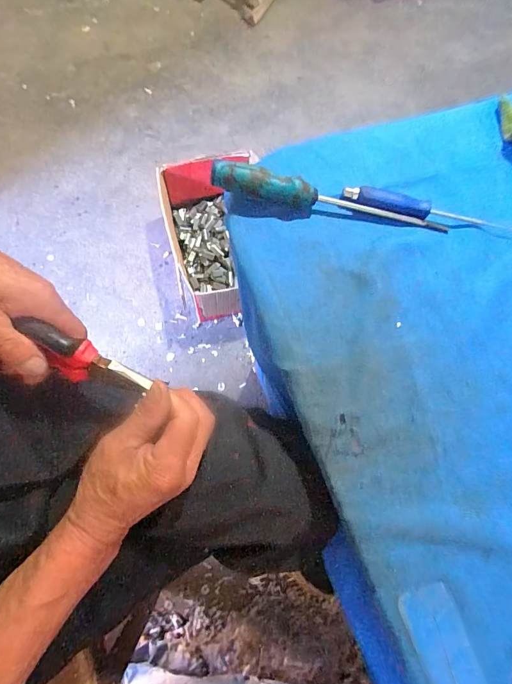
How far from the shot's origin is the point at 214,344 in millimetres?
1014

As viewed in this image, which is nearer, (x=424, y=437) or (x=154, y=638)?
(x=424, y=437)

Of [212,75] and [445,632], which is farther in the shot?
[212,75]

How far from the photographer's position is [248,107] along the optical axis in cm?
130.8

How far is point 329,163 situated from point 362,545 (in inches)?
14.92

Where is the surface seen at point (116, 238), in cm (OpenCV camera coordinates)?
(-41.7, -30.9, 107.0)

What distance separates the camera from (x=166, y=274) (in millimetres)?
1058

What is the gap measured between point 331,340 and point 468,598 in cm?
23.0

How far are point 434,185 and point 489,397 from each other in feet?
0.770

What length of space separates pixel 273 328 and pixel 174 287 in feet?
2.522

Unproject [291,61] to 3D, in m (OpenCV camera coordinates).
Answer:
(0.130, -1.026, 1.338)

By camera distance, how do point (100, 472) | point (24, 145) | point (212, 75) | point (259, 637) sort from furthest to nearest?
point (212, 75)
point (24, 145)
point (259, 637)
point (100, 472)

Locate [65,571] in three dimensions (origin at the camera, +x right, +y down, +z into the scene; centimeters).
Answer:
(-13.7, 16.5, 25.7)

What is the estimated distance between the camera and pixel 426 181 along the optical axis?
407 millimetres

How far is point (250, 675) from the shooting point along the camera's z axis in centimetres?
71.3

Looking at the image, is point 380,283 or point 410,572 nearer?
point 410,572

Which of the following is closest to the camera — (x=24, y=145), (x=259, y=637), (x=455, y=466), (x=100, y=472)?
(x=100, y=472)

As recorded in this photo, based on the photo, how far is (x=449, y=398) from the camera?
13.21 inches

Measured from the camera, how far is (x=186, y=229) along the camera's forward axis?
104.0 cm

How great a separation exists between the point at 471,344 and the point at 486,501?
0.140m

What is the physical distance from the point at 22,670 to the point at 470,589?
33.1 centimetres

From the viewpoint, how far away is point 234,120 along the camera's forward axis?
1.321m

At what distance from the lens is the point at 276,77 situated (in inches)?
52.22
